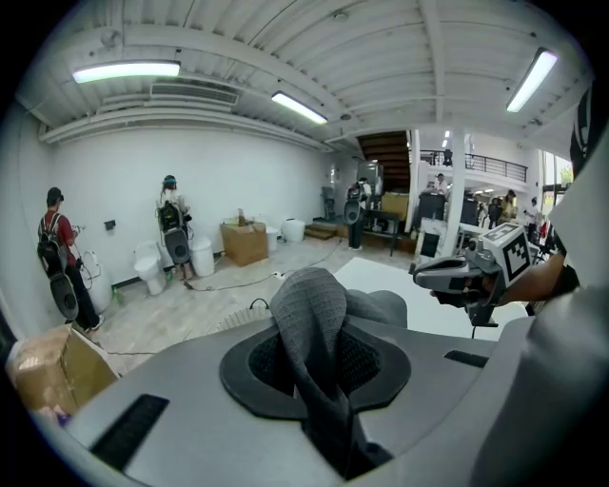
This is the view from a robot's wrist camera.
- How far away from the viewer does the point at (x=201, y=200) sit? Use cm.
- Somewhere near 217.8 centimeters.
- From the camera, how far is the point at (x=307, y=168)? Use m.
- 3.975 meters or so.
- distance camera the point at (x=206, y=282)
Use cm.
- The depth is 176.7 centimeters.
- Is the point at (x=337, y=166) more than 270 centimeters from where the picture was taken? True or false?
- true
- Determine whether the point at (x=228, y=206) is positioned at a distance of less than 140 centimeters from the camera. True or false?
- false
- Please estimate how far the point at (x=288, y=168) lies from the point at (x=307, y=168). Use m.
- Close to 0.742 meters.
